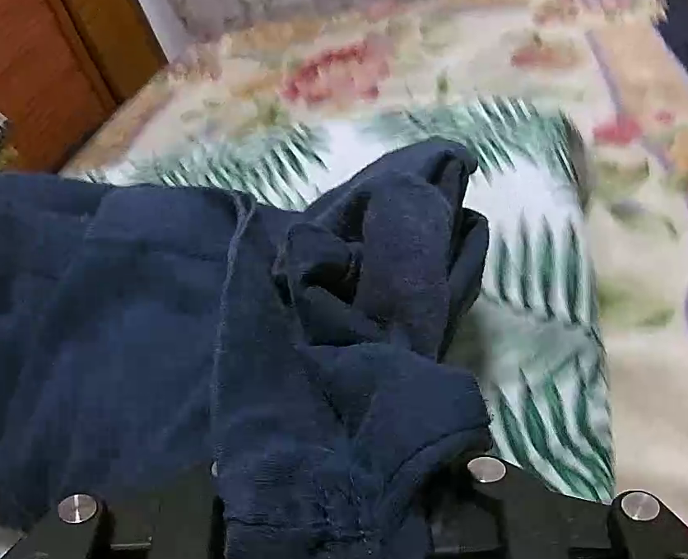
Taking pixel (602, 247) as the reference, how far behind it is pixel (338, 92) in depth in cm? Just the number.
44.4
Determine whether pixel (564, 348) is positioned at a distance of less than 33 centimetres from the camera.
Yes.
please estimate depth for pixel (509, 320)
(Unit: cm) Just the number.
25.3
In this picture, how far from the camera is pixel (322, 33) in cm? Just the number.
127.7
Which is nearer to us in this shot, pixel (80, 17) or pixel (665, 286)?
pixel (665, 286)
